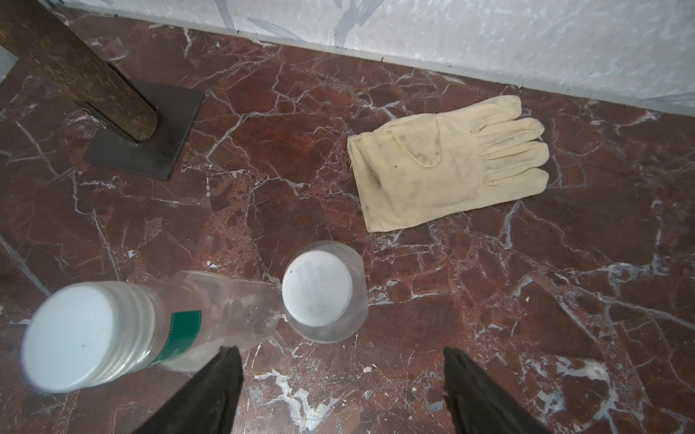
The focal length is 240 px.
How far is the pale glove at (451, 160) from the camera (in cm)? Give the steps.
Physical size ~ 23.3 cm
Edge pixels: (357, 184), (532, 141)
Apparent size = sqrt((532 - 357)**2 + (184 - 141)**2) = 180 px
Depth = focal length * physical size / apparent size = 240 * 23.3 / 180 = 31.1 cm
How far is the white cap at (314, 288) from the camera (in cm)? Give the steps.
Physical size ~ 3.9 cm
Edge pixels: (282, 288), (352, 288)
Apparent size = 352 - 282 = 70 px
Depth = focal length * physical size / apparent size = 240 * 3.9 / 70 = 13.4 cm
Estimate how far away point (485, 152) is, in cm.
32.0
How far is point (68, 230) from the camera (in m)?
0.338
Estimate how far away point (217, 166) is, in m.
0.349
